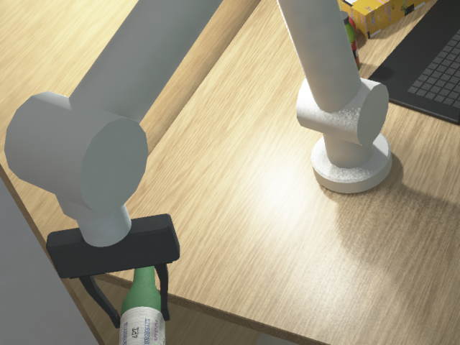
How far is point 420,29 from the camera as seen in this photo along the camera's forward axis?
5.881ft

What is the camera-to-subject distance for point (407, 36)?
178.6 centimetres

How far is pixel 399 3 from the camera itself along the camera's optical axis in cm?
181.9

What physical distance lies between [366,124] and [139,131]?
0.579 metres

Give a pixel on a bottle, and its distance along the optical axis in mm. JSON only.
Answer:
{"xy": [142, 311], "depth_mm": 1162}

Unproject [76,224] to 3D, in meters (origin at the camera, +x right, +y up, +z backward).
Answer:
(-0.280, -0.095, -1.602)

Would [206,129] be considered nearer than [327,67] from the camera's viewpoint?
No

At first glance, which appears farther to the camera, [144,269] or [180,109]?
[180,109]

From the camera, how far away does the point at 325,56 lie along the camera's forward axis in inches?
52.34

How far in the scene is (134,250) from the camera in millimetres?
1074

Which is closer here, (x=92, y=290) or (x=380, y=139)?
(x=92, y=290)

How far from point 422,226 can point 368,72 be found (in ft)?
1.363

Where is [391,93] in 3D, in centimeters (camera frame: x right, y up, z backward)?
(30.9, 15.1, -168.0)

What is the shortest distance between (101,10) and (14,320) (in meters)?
1.427

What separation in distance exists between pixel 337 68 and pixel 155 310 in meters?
0.472

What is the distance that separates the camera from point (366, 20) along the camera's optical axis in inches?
70.51

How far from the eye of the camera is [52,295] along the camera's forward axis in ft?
8.910

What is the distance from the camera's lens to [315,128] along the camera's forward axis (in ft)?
4.882
